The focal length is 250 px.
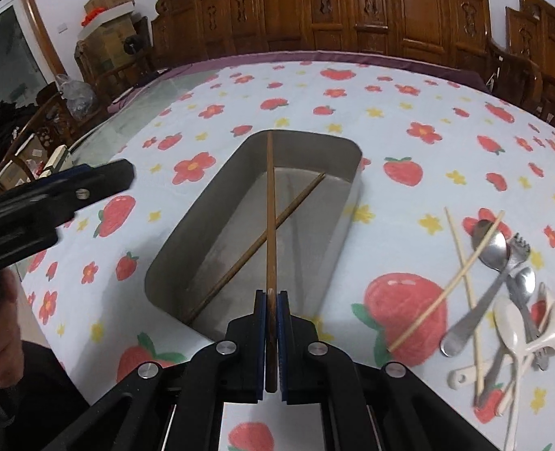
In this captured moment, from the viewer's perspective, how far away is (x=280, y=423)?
137 mm

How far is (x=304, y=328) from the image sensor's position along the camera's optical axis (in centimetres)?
9.3

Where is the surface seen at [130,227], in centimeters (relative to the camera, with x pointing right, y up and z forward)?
(-19.1, -0.1, 28.8)

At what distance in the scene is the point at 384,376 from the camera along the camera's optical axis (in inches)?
2.44

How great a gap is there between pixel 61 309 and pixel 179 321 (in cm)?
20.7

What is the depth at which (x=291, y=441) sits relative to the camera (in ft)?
0.41

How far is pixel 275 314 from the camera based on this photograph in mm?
108

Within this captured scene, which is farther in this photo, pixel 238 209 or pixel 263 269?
pixel 238 209

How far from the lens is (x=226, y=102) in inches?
18.35

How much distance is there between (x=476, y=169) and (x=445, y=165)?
5.0 cm

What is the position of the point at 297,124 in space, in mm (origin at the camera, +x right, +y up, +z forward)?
(30, 152, 356)

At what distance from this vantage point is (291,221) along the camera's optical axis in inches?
9.55

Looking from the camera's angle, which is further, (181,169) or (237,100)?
(237,100)

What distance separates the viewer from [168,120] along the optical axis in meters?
0.48

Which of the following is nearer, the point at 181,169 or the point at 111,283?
the point at 111,283

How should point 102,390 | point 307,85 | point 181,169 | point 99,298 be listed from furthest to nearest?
point 307,85 → point 181,169 → point 99,298 → point 102,390

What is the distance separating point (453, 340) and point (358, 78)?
1.678 ft

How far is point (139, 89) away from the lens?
47.39 inches

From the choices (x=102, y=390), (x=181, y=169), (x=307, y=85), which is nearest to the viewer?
(x=102, y=390)

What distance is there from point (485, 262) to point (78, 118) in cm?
201.3

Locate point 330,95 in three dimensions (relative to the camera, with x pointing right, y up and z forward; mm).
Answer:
(97, 239, 408)

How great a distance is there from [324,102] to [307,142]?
197 millimetres

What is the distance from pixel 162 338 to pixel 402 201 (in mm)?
270
